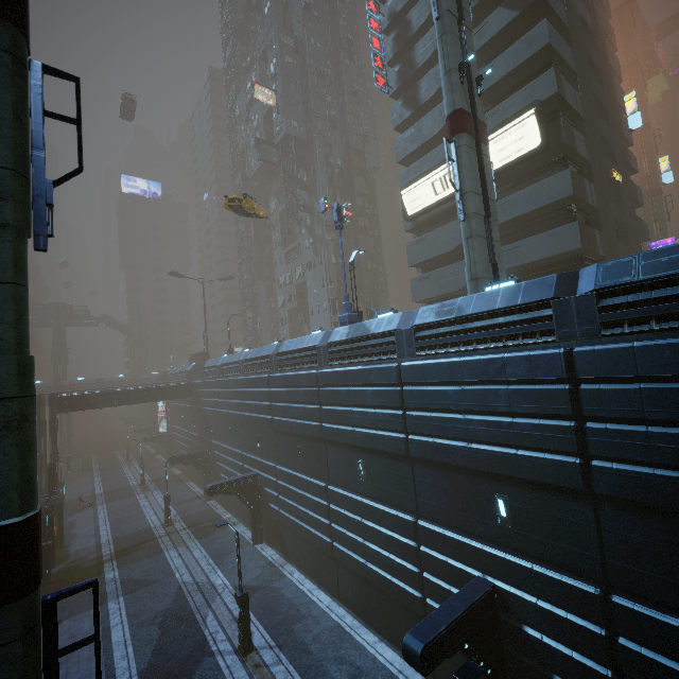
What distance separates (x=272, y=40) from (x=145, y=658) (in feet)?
204

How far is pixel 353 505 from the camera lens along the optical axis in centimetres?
1595

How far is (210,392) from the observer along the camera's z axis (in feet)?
110

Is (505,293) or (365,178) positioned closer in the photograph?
(505,293)

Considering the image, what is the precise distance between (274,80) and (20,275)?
52.0m

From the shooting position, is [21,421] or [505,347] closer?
[21,421]

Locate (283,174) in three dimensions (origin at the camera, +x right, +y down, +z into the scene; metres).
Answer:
(-7.41, -21.96, 45.19)

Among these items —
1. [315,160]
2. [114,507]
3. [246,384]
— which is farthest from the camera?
[315,160]

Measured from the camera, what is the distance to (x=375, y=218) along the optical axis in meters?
50.9

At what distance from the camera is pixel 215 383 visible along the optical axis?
32125 millimetres

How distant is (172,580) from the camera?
20.8 meters

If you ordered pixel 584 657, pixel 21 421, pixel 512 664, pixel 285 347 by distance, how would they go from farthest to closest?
pixel 285 347 > pixel 512 664 > pixel 584 657 > pixel 21 421

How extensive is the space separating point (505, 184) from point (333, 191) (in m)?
26.5

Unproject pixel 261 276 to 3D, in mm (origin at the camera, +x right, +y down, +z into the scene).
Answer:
(-13107, -10610, 57062)

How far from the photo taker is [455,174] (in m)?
14.0

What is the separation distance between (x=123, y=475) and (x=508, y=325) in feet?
176

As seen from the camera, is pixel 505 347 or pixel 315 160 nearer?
pixel 505 347

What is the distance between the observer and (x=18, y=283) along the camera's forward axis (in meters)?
5.36

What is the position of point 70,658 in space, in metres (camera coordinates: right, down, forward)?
(-12.25, 14.52, 15.46)

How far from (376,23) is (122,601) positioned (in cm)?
4507

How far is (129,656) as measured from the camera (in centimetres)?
1526

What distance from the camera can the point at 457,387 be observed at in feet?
37.3

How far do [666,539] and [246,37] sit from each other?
264ft
